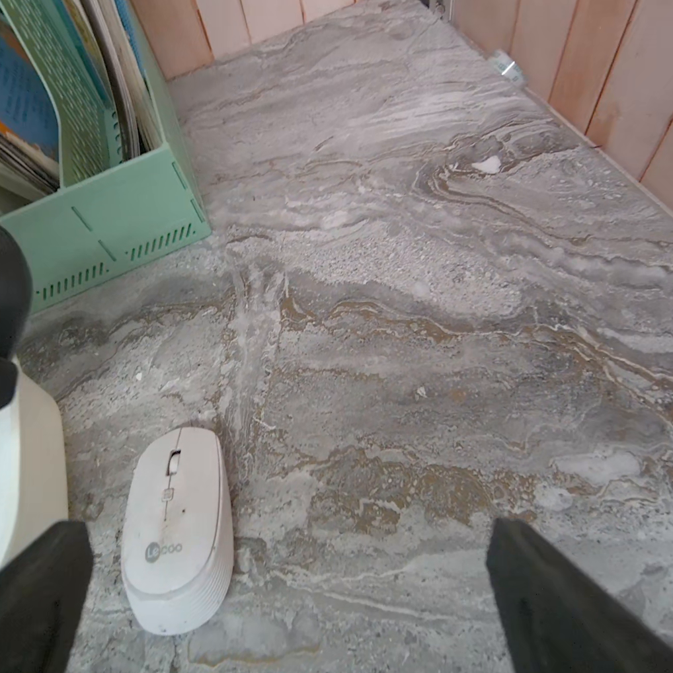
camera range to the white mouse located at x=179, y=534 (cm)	23.6
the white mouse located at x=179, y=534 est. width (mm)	60
